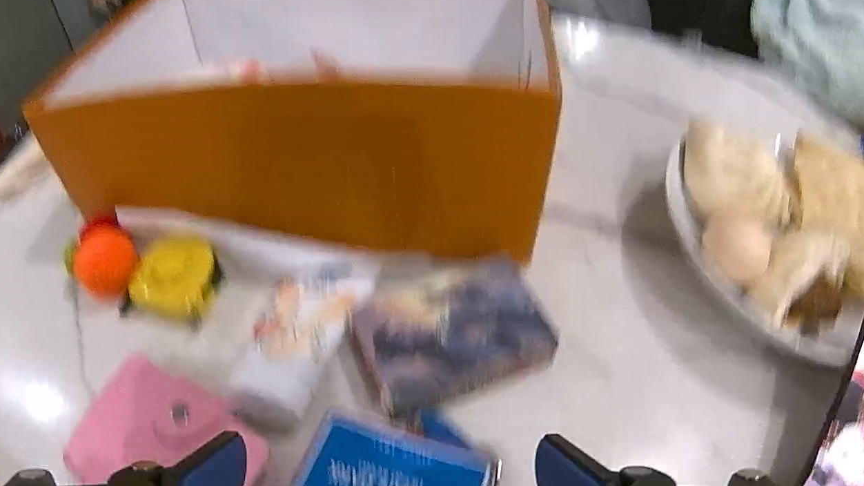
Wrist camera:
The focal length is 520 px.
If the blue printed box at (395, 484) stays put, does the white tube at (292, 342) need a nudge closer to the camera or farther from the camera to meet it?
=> closer
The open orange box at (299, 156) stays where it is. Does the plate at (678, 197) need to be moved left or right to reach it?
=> left
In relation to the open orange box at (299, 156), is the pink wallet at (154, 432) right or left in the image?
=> left
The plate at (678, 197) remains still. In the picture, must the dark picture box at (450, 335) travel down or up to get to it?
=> up
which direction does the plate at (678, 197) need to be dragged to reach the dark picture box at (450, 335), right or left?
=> left
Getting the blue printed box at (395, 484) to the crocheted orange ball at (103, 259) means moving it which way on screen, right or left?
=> left
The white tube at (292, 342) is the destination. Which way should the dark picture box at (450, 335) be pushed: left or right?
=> left
